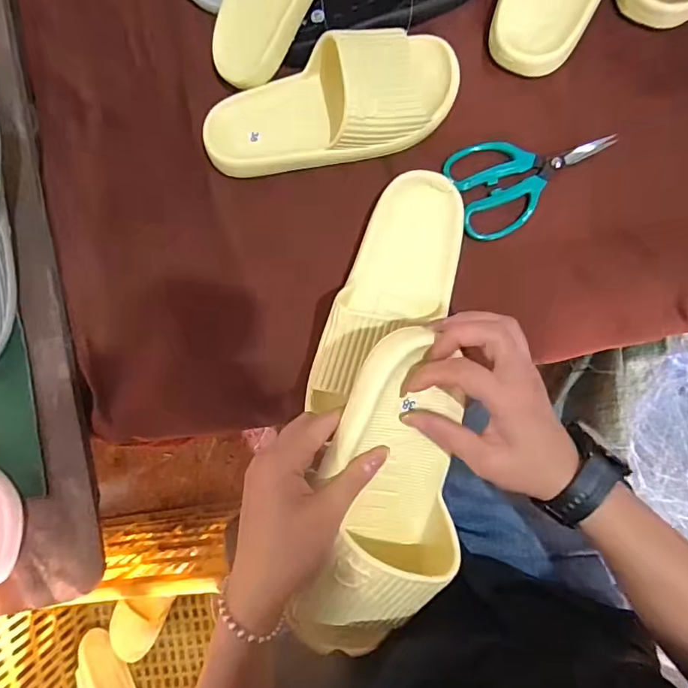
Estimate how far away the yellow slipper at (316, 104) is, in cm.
45.3
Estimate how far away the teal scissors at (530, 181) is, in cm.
45.9
